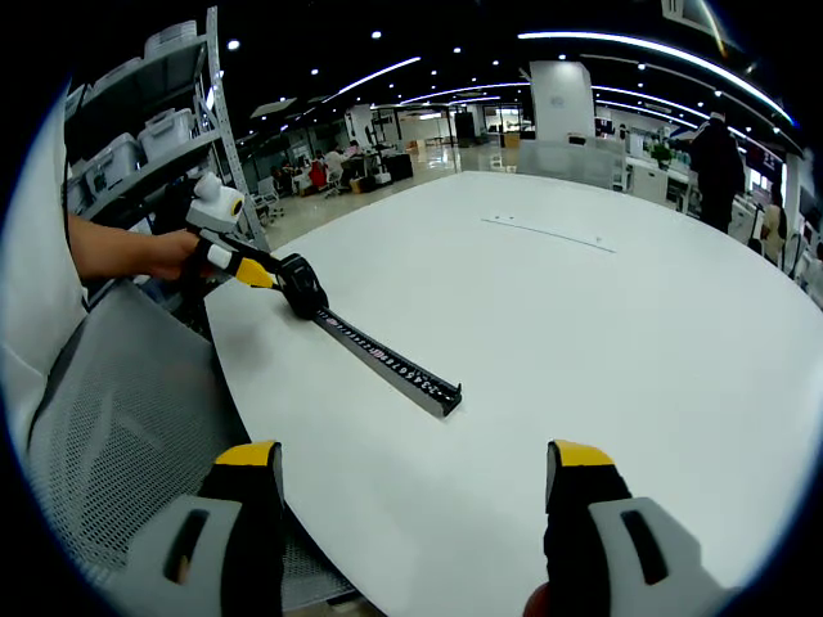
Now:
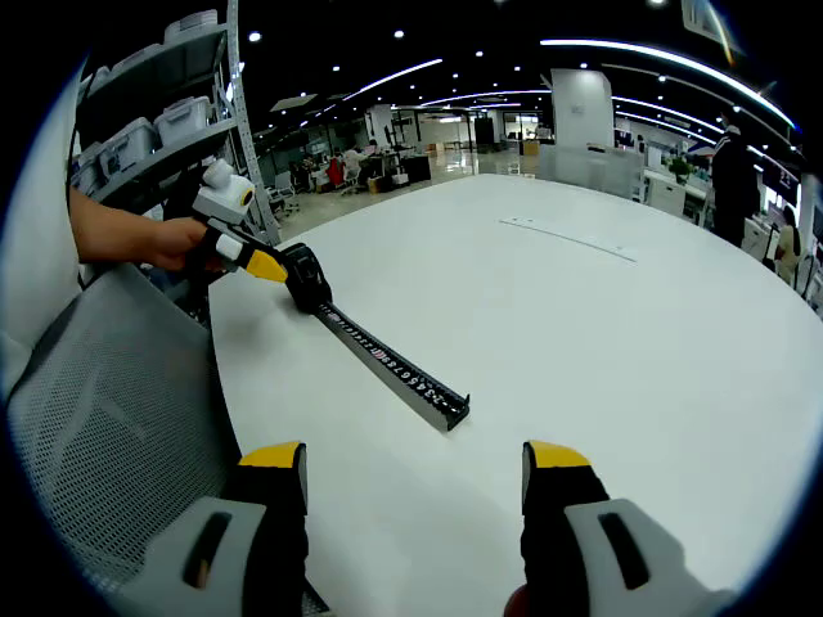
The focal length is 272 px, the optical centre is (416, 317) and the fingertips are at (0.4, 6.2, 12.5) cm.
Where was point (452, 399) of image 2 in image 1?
[445, 388]
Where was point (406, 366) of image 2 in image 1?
[403, 363]
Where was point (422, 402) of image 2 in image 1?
[419, 394]
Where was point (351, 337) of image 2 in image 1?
[350, 339]
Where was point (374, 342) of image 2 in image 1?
[372, 343]
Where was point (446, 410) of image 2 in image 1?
[441, 399]
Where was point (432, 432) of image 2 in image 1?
[429, 420]
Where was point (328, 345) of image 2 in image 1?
[327, 347]
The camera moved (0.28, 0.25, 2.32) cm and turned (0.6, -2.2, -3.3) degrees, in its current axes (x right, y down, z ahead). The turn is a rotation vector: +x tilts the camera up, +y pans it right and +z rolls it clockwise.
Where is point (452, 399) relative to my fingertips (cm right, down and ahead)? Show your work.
In image 1: (445, 388)
Lens distortion: small
With the camera's turn undone = (445, 388) rotated by (-0.6, 2.2, 3.3) degrees = (451, 393)
Parallax in y = 393 - 399 = -6 px, too small to triangulate
Depth by eye ~ 20.2 cm
Right of the camera ~ 2.8 cm
Down from the camera ~ 6.3 cm
Offset = (right, down, depth) - fingertips = (2.8, 6.3, 20.2) - (0.4, 6.2, 12.5) = (2.4, 0.1, 7.7) cm
Between the fingers? no
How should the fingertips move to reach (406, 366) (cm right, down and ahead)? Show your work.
In image 1: (403, 363)
Lens distortion: small
With the camera's turn undone = (403, 363) rotated by (-0.6, 2.2, 3.3) degrees = (411, 365)
Parallax in x = 411 - 406 = 5 px, too small to triangulate
Depth by eye ~ 24.1 cm
Right of the camera = (x - centre x) * depth / focal length = (406 - 416) * 24.1 / 272 = -0.9 cm
Down from the camera = (y - centre y) * depth / focal length = (366 - 317) * 24.1 / 272 = 4.3 cm
Offset = (right, down, depth) - fingertips = (-0.9, 4.3, 24.1) - (0.4, 6.2, 12.5) = (-1.3, -1.9, 11.6) cm
Between the fingers? no
